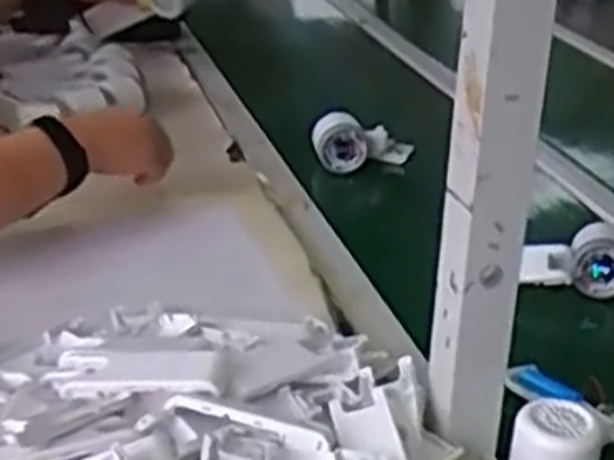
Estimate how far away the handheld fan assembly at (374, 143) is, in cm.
120.3
